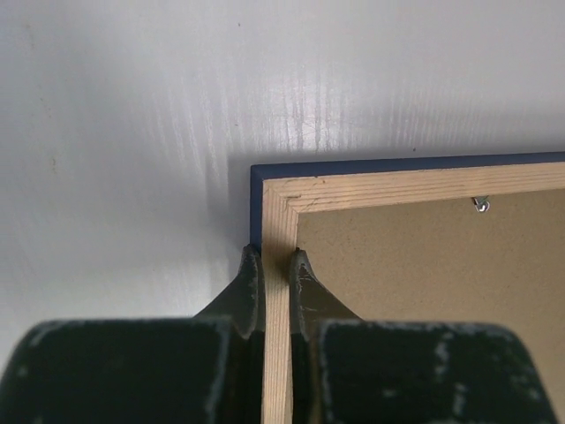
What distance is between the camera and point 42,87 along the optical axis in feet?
0.34

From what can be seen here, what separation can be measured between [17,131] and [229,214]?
0.07m

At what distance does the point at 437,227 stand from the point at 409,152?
0.04 metres

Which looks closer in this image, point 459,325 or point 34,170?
point 459,325

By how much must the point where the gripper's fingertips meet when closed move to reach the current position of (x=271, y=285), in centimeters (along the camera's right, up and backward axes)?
(-0.1, -0.2, 4.8)

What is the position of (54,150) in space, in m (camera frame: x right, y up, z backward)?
(-0.075, 0.022, -0.113)

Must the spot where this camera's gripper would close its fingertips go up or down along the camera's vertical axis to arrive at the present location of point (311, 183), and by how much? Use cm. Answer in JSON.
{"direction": "up", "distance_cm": 3.0}

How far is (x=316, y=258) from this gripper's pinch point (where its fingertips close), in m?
0.02

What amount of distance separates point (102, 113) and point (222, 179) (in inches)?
1.82

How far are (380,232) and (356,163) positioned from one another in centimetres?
3.7

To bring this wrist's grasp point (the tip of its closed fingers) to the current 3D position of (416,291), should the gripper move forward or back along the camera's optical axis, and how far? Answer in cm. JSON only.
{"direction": "forward", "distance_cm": 3.2}

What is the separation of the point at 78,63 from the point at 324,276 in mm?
124

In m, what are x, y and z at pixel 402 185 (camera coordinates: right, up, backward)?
(0.048, 0.013, -0.137)

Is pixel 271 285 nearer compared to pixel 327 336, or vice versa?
pixel 327 336

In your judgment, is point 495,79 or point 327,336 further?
point 495,79

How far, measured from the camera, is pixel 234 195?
0.459 ft

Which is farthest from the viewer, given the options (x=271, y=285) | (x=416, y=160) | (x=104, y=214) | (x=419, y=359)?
(x=416, y=160)

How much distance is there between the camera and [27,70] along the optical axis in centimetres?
10.2

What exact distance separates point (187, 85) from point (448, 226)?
0.449 ft

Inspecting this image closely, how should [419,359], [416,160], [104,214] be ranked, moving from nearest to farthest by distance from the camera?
[419,359], [104,214], [416,160]

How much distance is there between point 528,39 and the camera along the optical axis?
0.15m

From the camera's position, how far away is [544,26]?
0.507ft

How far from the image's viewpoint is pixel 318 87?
0.13 metres

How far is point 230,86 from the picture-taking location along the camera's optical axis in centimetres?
12.2

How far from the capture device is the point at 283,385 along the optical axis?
0.531ft

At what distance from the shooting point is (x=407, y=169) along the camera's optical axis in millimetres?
139

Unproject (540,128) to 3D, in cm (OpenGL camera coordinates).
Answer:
(13.6, 4.8, -17.8)
